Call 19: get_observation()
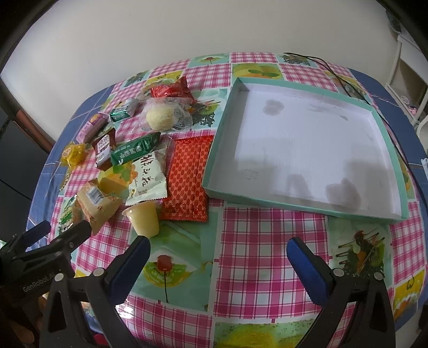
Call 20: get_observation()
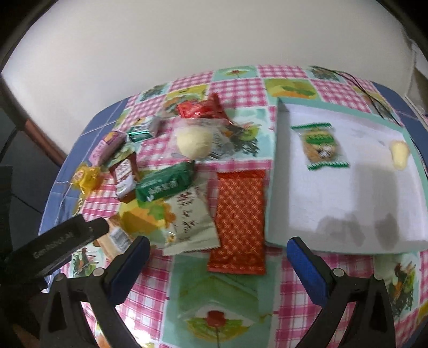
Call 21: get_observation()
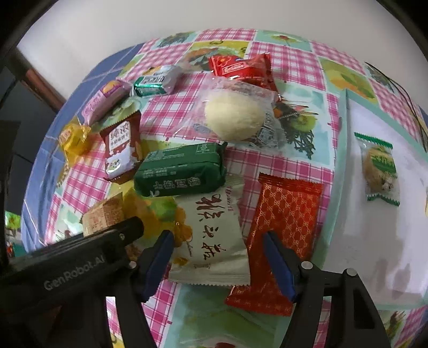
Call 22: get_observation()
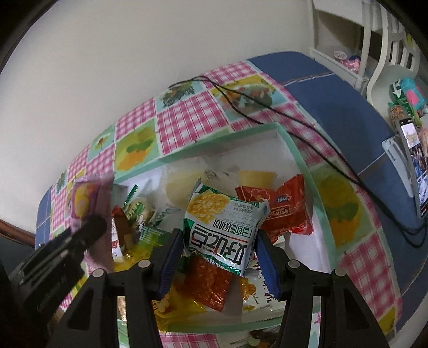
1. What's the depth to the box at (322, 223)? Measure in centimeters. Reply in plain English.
14.8 cm, roughly.
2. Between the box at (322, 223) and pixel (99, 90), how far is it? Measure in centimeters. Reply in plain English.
My estimate is 52.7 cm.
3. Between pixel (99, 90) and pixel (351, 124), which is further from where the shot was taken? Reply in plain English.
The farther one is pixel (99, 90).
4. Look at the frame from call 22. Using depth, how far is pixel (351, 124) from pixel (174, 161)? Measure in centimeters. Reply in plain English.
About 31.0 cm.
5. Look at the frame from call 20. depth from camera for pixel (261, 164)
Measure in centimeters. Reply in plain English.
Maybe 21.2 cm.
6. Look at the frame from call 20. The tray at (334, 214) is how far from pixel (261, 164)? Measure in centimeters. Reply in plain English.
They're about 11.4 cm apart.
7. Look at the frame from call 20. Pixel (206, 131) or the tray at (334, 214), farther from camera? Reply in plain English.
pixel (206, 131)
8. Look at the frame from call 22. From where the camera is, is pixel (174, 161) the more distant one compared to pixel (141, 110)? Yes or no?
No.
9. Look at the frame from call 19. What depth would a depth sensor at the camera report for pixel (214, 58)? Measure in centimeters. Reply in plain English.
Its depth is about 36.1 cm.
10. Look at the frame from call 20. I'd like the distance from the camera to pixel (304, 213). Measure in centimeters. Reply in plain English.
I'd say 16.6 cm.
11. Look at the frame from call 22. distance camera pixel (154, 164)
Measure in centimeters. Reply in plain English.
The depth is 23.9 cm.
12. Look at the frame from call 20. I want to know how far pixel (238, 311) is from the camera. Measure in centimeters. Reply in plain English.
Its depth is about 13.2 cm.
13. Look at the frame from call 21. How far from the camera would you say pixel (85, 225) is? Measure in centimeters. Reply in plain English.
I'd say 11.4 cm.
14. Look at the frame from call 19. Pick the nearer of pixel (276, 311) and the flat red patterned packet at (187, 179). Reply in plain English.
It looks like pixel (276, 311) is nearer.
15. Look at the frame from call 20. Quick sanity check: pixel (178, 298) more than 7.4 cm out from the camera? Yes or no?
Yes.
